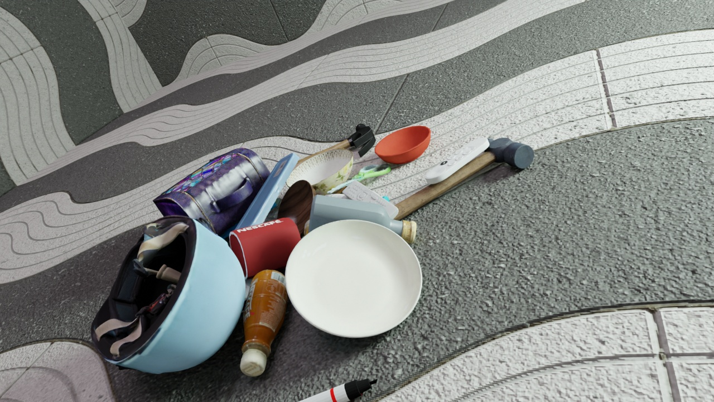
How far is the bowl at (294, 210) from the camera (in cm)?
95.0
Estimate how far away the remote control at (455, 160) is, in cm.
87.2
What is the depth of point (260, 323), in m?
0.69
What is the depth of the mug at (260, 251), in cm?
85.9
